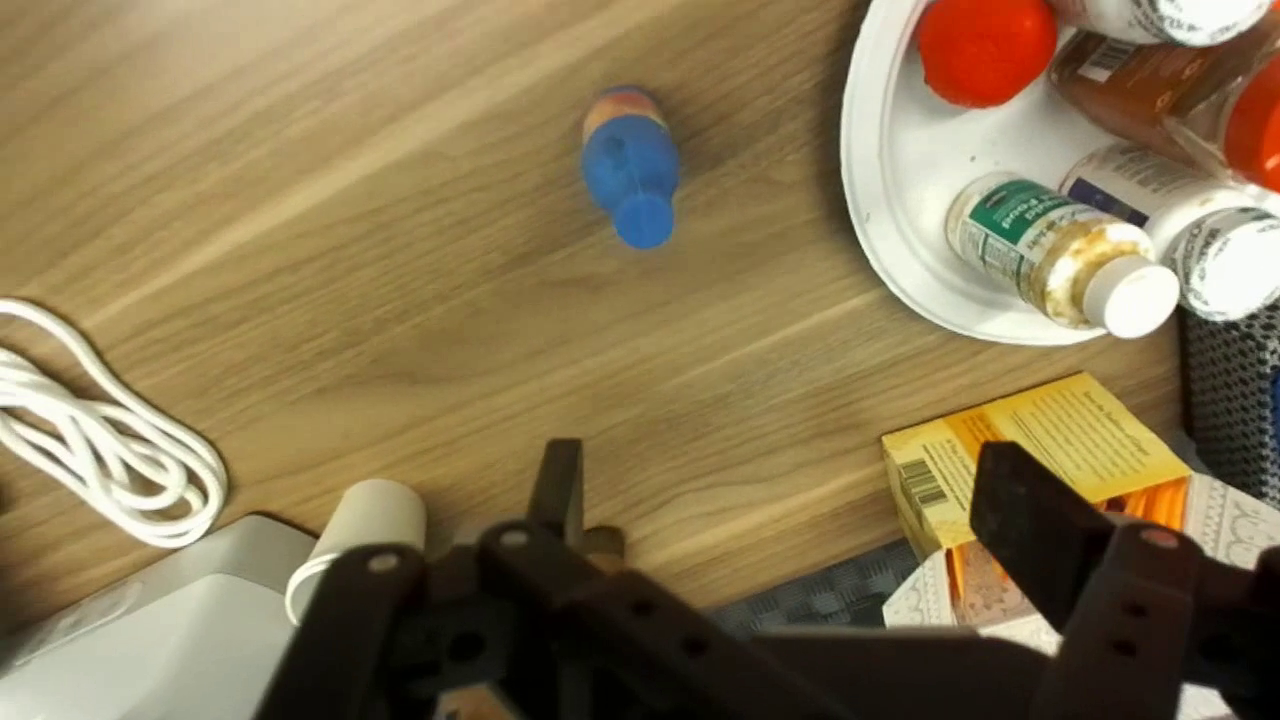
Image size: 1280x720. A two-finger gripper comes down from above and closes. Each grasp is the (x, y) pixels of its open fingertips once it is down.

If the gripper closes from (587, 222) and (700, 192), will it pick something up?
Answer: Yes

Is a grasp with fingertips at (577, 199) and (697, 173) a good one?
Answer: Yes

